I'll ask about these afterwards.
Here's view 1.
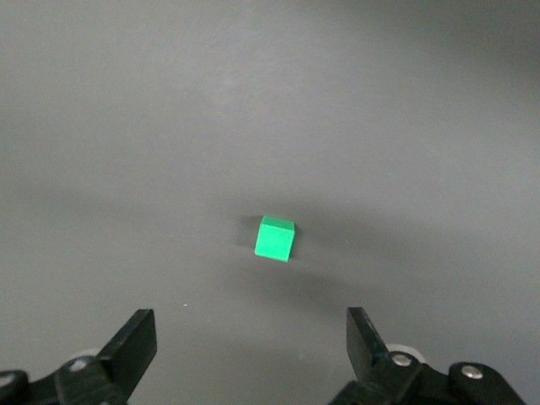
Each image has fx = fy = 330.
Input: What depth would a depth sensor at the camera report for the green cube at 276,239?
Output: Roughly 34.5 centimetres
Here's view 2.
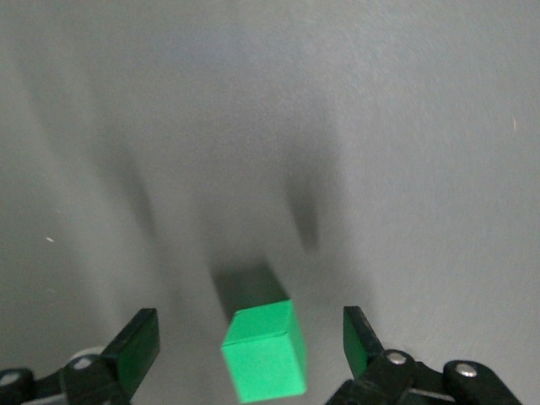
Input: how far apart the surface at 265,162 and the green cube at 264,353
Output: Roughly 9.8 centimetres
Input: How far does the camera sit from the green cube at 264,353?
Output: Roughly 16.0 centimetres
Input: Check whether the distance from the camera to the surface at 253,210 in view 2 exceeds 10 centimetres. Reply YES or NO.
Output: YES
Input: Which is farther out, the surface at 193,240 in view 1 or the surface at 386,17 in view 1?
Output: The surface at 193,240 in view 1
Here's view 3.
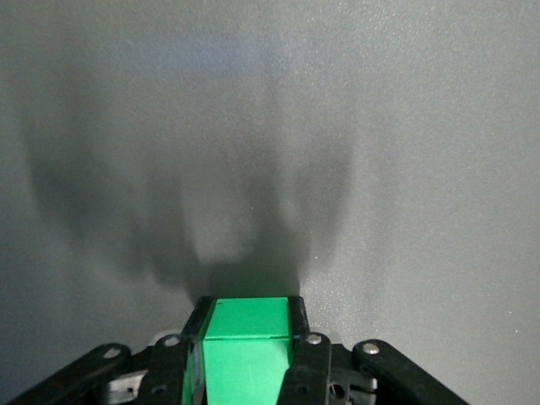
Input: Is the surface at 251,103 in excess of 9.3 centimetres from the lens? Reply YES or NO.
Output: YES
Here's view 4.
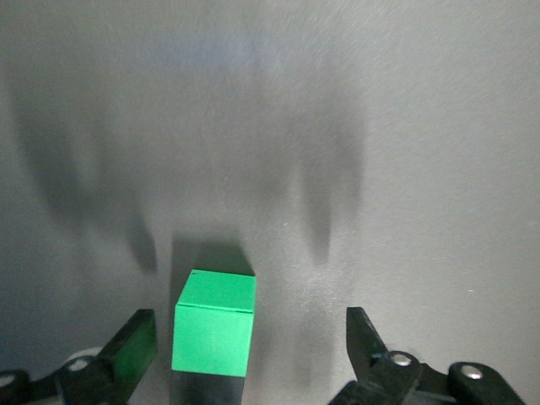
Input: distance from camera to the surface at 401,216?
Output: Roughly 17.2 centimetres
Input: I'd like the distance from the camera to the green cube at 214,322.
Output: Roughly 14.0 centimetres
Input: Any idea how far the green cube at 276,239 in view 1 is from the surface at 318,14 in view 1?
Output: Roughly 23.1 centimetres
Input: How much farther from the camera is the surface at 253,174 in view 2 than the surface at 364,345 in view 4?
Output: 5.9 centimetres
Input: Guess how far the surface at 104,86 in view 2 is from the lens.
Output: Roughly 17.4 centimetres
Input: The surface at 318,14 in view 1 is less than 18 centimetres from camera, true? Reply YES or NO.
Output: NO
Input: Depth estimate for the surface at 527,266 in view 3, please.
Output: Roughly 15.8 centimetres
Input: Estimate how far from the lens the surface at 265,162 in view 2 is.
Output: Roughly 17.6 centimetres
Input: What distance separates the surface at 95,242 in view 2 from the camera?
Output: Roughly 19.4 centimetres
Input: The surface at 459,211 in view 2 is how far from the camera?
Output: Roughly 17.2 centimetres
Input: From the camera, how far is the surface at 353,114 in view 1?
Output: Roughly 34.5 centimetres
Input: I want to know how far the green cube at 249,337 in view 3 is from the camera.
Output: Roughly 12.5 centimetres
